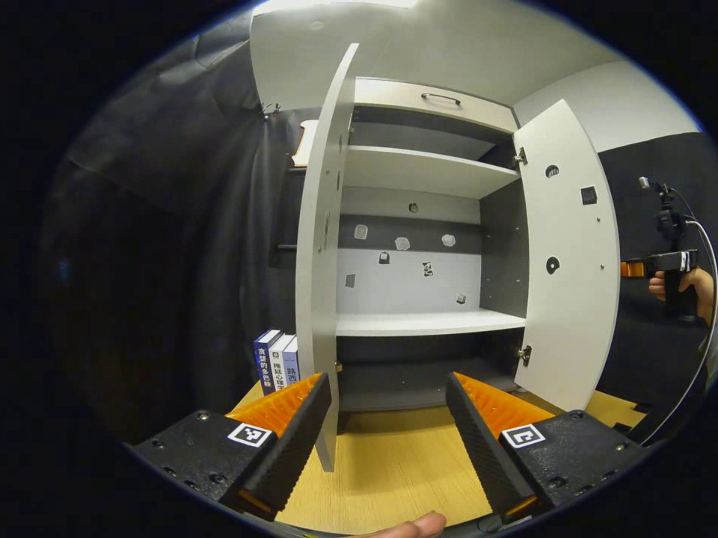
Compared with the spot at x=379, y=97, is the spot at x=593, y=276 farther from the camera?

No

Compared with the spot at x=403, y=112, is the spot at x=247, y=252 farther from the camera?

Yes

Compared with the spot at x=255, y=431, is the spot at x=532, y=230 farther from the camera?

Yes

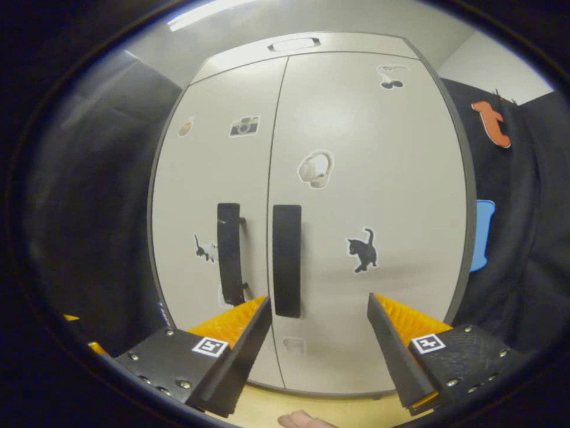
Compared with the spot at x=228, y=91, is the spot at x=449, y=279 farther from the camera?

No

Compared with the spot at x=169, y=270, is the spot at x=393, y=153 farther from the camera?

No

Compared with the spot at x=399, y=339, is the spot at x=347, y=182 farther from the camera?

Yes

